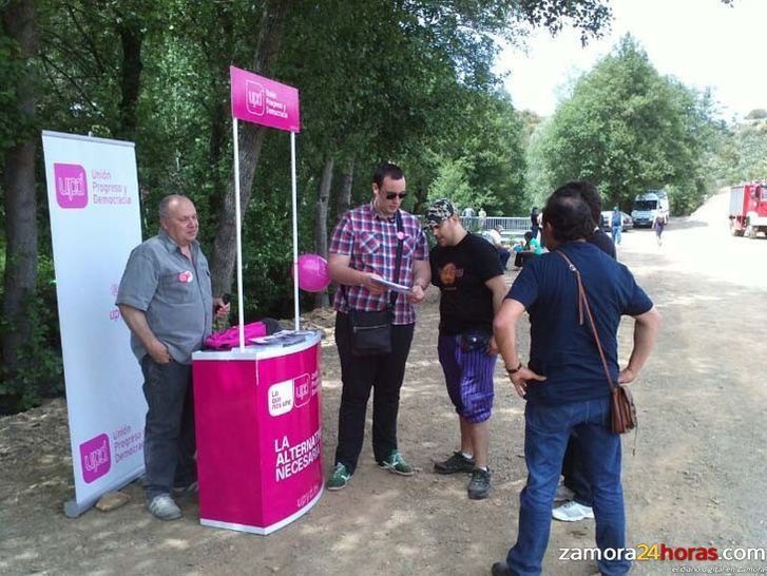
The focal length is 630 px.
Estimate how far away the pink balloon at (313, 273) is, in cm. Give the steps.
Edge pixels: (313, 253), (313, 292)
Physical span ≈ 23.9 cm
Span in the image = 292 - 253 = 39 px
Distance from the camera = focal length · physical span / span in the image = 630 · 23.9 / 39 = 386.1 cm
